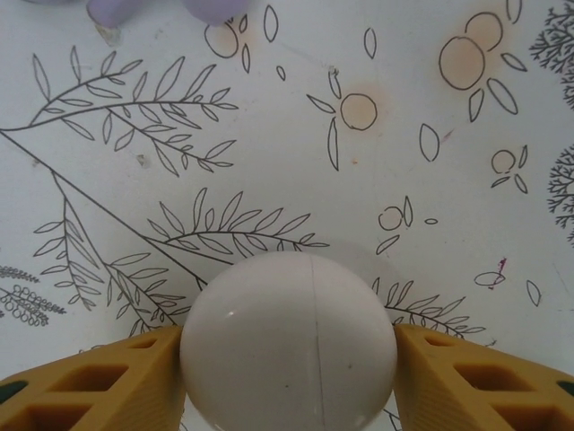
the counter at x=404, y=179 range from camera (centimeters) ... 8.3
viewer distance to the white round case at x=287, y=313 (centimeters) ... 7.2
dist the white round case at x=287, y=313 to point x=398, y=276 (centimeters) ... 3.3
depth reading for point x=457, y=371 (centimeters) ... 7.0
point x=454, y=148 distance from lens (centimeters) ... 8.1
lens-to-point x=398, y=276 distance (centimeters) ... 8.9
point x=162, y=355 z distance from camera (centimeters) ... 7.7
